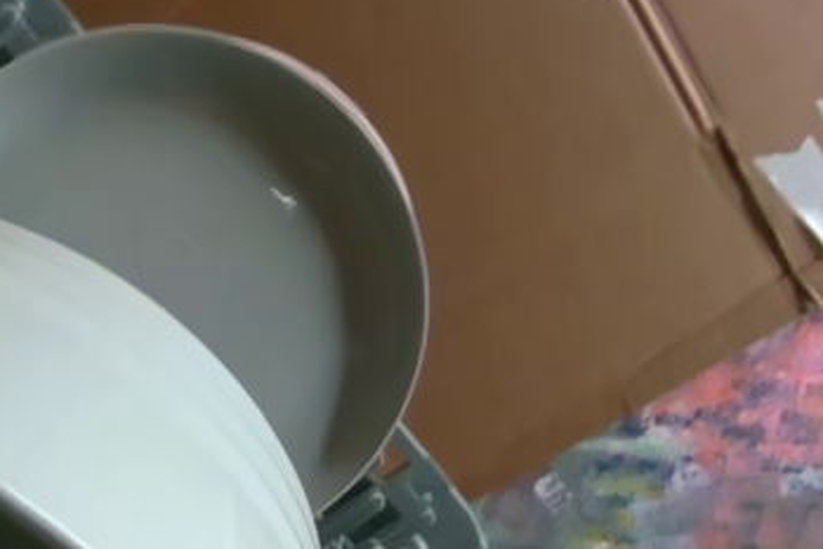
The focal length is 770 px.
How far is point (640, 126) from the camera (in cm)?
71.7
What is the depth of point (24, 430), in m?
0.063
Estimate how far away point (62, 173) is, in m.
0.262
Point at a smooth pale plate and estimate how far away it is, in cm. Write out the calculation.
Location: (156, 142)
Edge pixels: (14, 62), (418, 367)
Span in pixels = √((418 − 14)² + (367 − 62)²) = 506 px
True span ≈ 16.8 cm
Distance = focal length × true span ÷ span in pixels = 770 × 16.8 ÷ 506 = 25.6 cm
